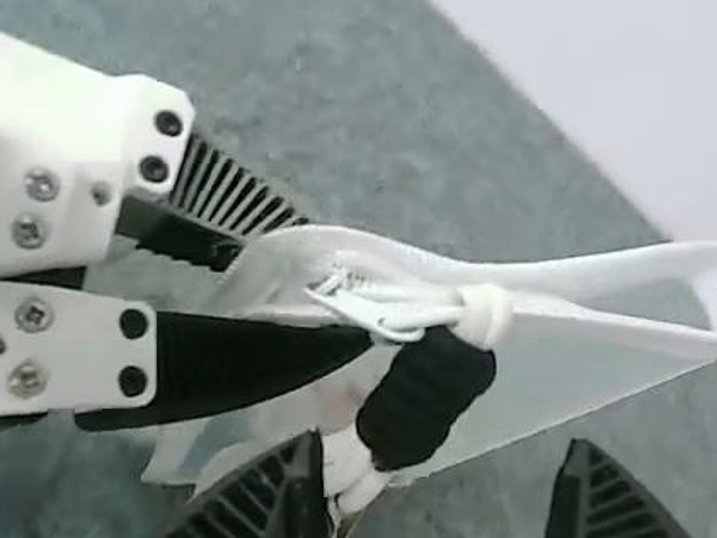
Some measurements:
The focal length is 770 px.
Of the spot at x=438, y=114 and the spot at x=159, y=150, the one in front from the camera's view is the spot at x=159, y=150.
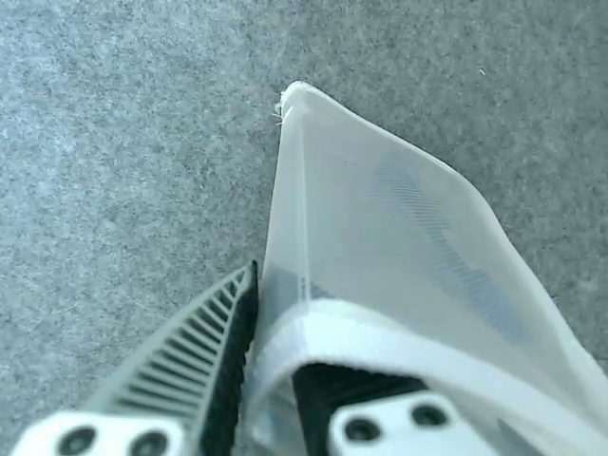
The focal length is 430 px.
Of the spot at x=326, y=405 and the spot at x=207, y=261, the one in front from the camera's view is the spot at x=326, y=405.
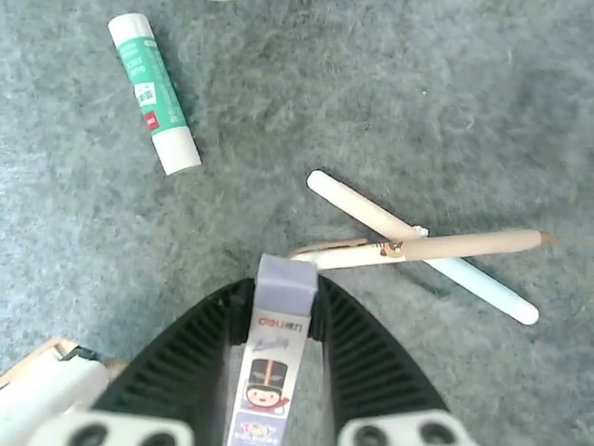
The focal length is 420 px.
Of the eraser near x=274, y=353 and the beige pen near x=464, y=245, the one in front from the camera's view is the eraser.
